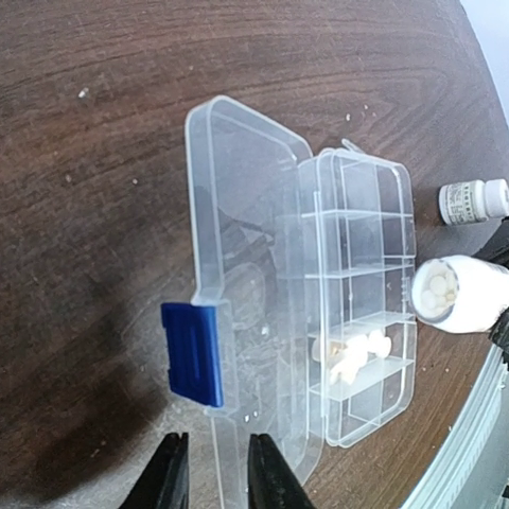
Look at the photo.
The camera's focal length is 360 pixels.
The along-axis distance from the fingertips to the round white cap at (496, 191) works out to 5 inches.
I can touch the white bottle at (461, 294) with my fingertips by moving 4 inches to the right, 1 inch up and 1 inch forward.
Expressed in the hand's own frame, the displacement to the small bottle at (477, 200) is 7 inches to the right, 2 inches up and 5 inches forward.
In image space, the end effector points at the round white cap at (496, 191) after moving up.
The blue latch at (190, 326) appears at a camera distance of 3 inches.
I need to move sideways to line up with the round white cap at (496, 191), and the move is 7 inches to the right.
